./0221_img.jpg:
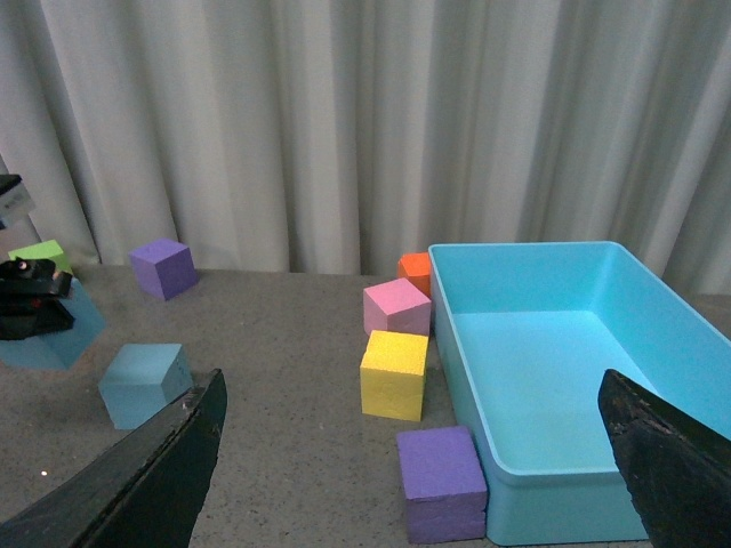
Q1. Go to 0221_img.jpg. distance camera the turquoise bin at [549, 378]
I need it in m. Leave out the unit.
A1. 0.496

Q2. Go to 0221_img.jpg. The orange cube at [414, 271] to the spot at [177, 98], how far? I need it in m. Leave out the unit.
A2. 0.389

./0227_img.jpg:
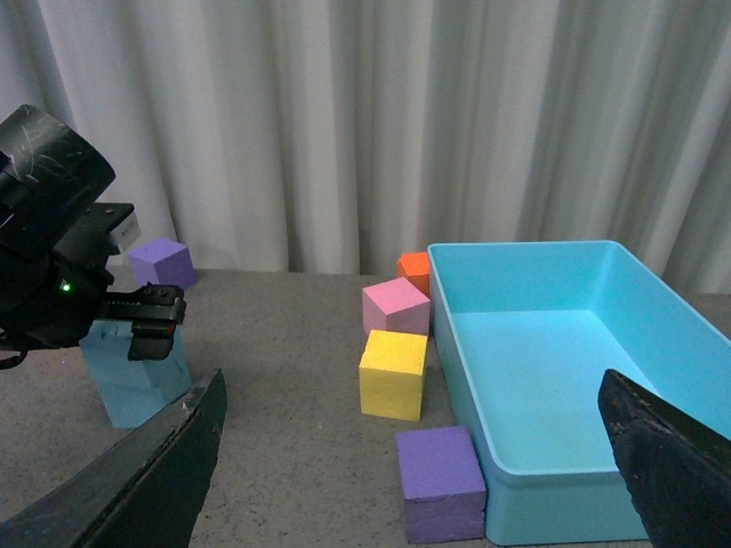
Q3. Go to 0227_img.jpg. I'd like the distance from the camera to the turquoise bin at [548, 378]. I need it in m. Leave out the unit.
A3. 0.495

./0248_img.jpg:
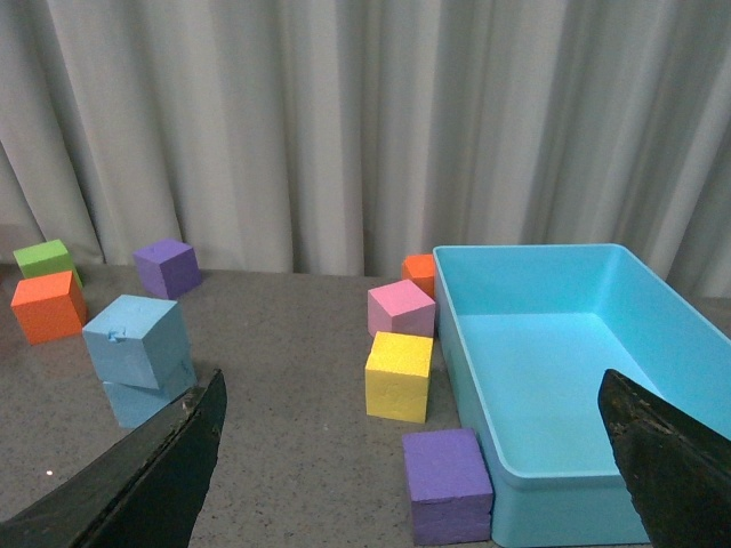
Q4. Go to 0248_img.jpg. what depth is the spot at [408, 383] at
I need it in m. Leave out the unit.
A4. 0.422

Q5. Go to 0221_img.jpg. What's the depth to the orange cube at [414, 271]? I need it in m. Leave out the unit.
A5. 0.591

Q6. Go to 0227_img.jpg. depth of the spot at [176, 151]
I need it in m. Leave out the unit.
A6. 0.641

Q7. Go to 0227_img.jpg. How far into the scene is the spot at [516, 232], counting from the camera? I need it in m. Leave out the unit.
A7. 0.662

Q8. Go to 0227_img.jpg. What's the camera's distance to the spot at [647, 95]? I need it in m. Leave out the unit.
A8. 0.566

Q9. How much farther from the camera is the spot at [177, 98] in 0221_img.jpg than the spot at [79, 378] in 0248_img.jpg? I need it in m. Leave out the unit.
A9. 0.097

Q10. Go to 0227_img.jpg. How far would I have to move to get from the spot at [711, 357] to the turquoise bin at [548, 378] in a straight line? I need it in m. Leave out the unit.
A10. 0.147

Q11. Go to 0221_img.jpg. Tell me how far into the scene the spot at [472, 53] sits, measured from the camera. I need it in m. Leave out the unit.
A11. 0.591

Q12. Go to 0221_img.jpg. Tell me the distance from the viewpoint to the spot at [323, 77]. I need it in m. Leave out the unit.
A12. 0.567

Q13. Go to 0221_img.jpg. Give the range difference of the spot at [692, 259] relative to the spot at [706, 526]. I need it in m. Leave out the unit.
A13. 0.613

